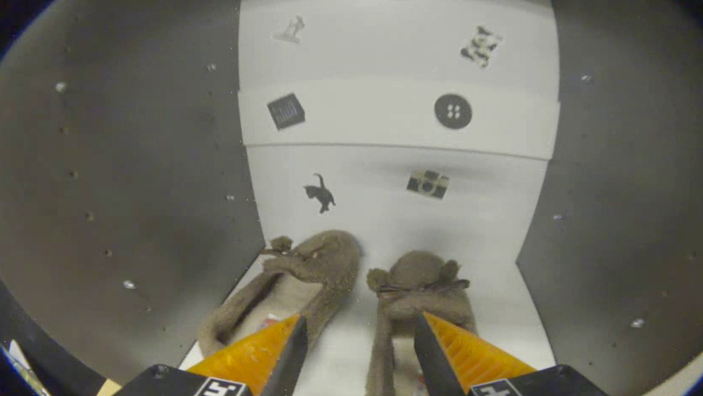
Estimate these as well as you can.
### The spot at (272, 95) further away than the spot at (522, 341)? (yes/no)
yes

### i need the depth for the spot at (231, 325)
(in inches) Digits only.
6.6

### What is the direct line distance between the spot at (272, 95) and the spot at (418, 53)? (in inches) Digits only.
6.2

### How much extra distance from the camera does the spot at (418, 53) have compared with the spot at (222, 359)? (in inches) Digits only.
5.7

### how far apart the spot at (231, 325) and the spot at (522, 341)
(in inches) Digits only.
10.5

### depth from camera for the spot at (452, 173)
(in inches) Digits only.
11.1

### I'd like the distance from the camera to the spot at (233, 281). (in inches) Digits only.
11.5

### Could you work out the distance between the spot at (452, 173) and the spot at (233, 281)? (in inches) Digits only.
11.2

